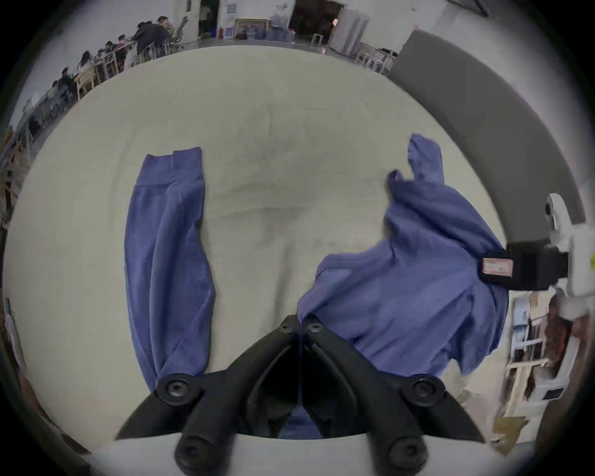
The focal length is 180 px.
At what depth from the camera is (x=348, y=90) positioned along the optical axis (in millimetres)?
379

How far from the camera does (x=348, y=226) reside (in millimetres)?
199

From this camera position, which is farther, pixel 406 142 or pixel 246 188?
pixel 406 142

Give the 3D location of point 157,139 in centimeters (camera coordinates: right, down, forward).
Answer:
(-20.4, -14.3, 17.5)

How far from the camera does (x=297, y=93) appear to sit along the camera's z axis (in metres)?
0.292

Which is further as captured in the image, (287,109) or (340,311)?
(287,109)

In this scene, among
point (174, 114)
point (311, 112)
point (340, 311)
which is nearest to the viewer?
point (340, 311)

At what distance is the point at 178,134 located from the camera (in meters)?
0.186

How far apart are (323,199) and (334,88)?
1.318ft

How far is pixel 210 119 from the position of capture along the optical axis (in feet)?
0.685

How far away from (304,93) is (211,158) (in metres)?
0.273

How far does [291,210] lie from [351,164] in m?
0.129

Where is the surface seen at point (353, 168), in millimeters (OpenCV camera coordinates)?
(81, -103, 237)

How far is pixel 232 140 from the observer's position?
0.662ft

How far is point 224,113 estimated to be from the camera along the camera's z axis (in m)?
0.220

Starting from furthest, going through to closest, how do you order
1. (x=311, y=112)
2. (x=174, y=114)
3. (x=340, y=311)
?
(x=311, y=112) > (x=174, y=114) > (x=340, y=311)

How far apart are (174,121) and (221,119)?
0.084 m

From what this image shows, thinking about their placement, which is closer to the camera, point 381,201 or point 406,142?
point 381,201

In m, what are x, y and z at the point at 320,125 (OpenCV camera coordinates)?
(0.039, -0.192, 0.259)

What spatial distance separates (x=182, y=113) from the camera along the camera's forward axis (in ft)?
0.667

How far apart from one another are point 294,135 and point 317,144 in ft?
0.119

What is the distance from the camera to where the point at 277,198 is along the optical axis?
0.613 feet

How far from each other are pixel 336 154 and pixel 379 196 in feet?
0.287
